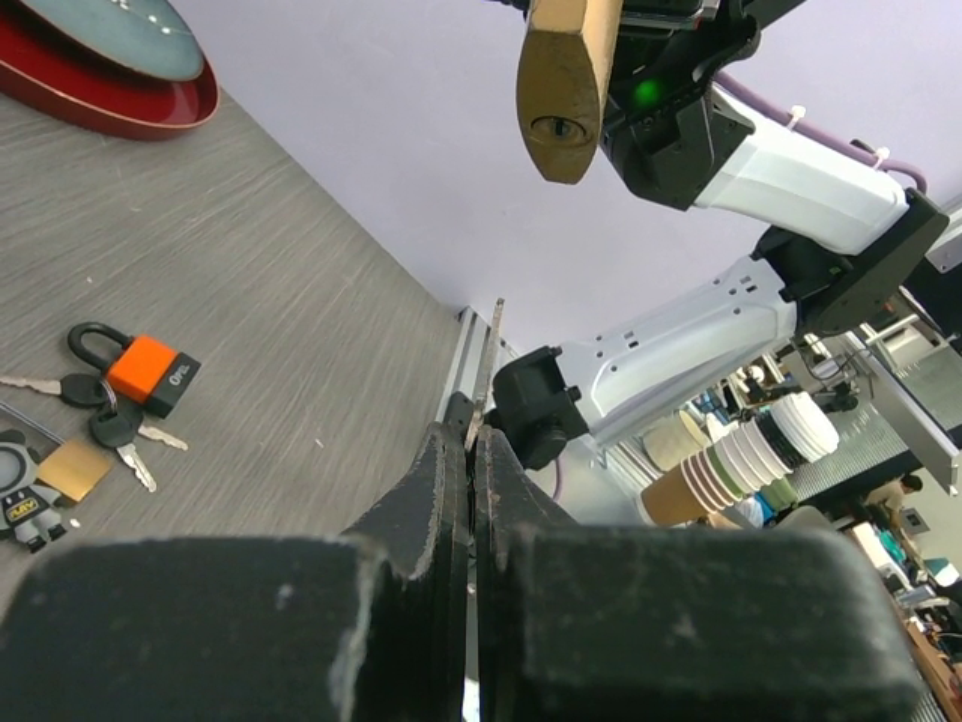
Q: Along whichever side is longest, how long is the padlock?
A: ~7.3 cm.
Q: the depth at the padlock?
A: ~36.0 cm.
Q: What's the 3D distance the padlock seen at (152, 375) to the robot-figure keychain seen at (27, 503)?
A: ~10.6 cm.
